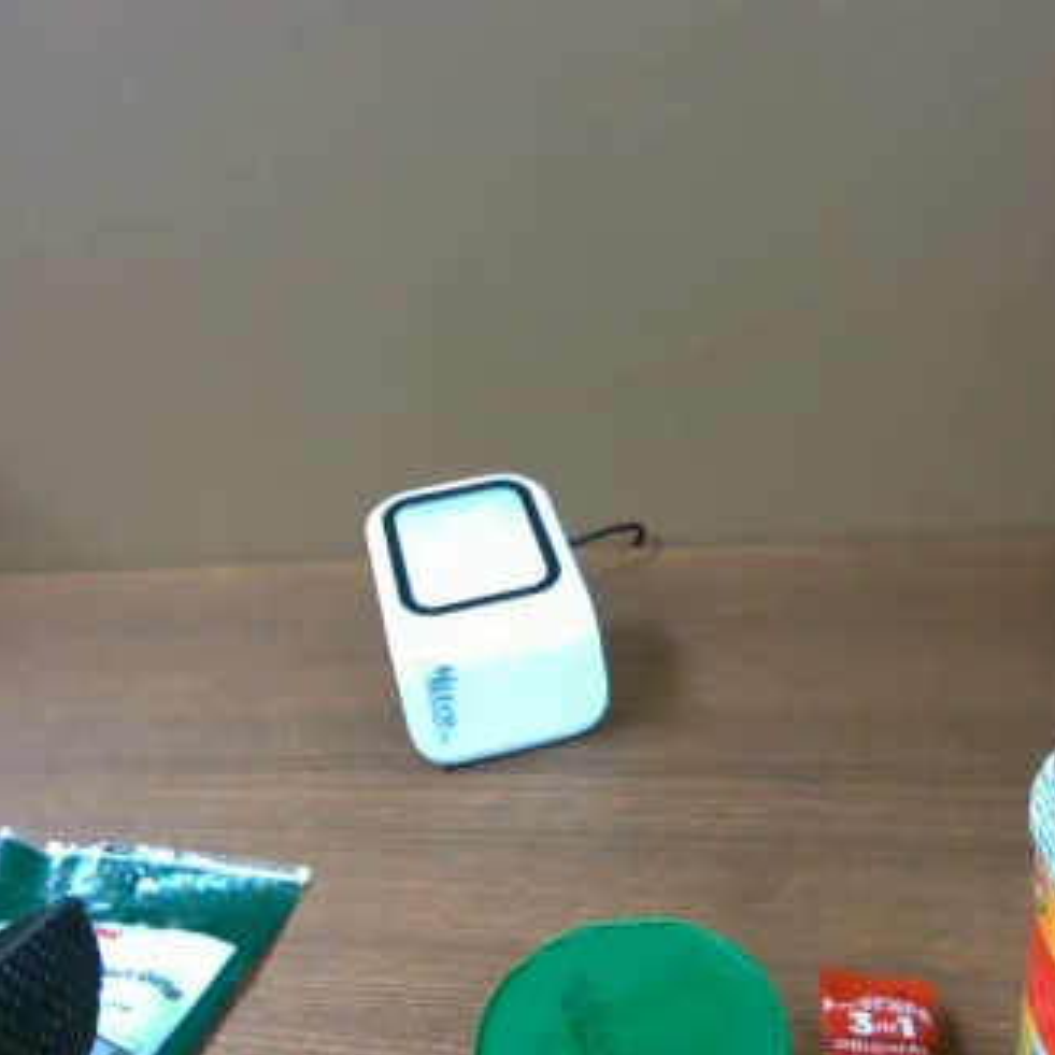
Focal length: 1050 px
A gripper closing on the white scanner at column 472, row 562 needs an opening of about 0.084 m.
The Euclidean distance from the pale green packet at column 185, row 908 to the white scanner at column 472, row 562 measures 0.181 m.
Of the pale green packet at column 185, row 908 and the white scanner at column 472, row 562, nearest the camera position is the pale green packet.
